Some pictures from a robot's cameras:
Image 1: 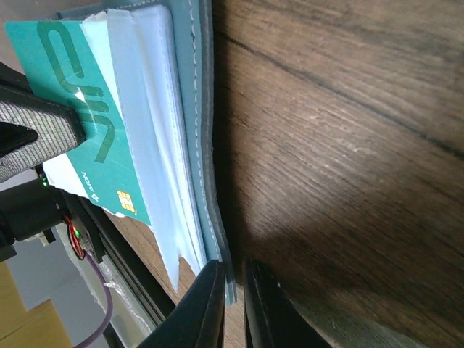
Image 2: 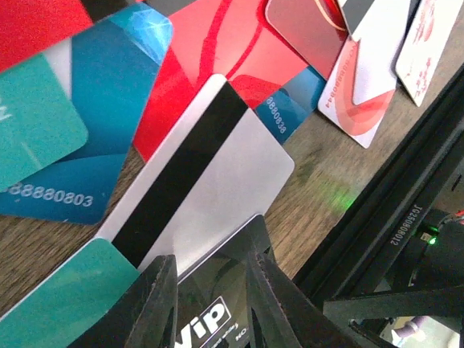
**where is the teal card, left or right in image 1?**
left

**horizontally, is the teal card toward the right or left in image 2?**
left

